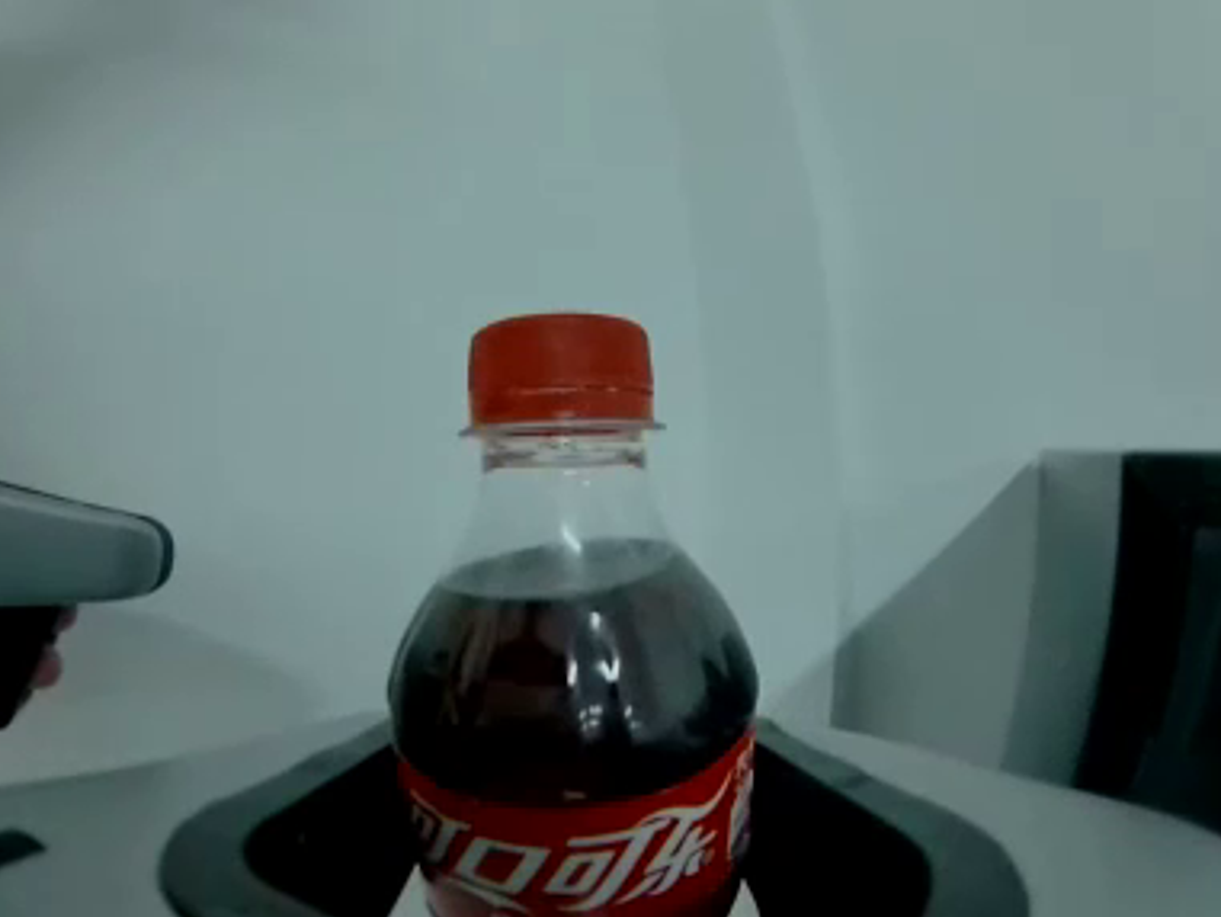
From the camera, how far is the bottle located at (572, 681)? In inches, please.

Approximately 2.3 in.

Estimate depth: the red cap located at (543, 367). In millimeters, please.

Roughly 64 mm.

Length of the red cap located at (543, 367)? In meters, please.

Estimated 0.026 m.

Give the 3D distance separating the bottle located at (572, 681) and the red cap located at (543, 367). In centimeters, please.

Looks like 4.1 cm.

